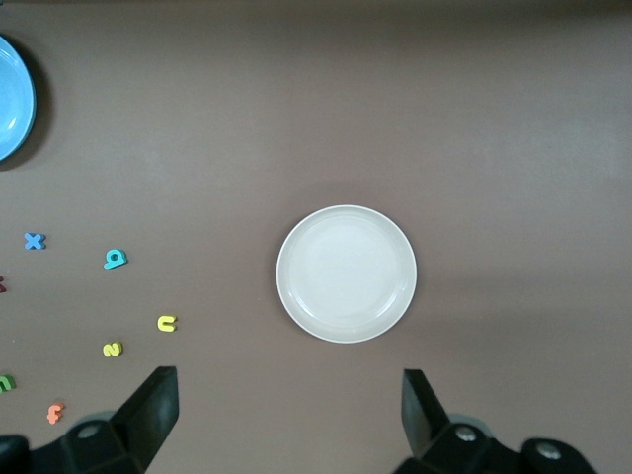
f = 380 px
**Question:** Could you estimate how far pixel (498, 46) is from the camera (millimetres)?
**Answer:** 532 mm.

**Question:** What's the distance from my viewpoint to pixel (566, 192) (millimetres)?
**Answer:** 547 mm.

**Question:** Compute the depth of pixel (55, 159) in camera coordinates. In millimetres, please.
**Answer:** 559 mm.

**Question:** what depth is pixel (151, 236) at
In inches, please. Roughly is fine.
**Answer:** 22 in.

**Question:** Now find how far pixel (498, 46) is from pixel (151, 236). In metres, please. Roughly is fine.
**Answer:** 0.57 m.

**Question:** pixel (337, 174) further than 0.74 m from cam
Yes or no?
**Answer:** No.

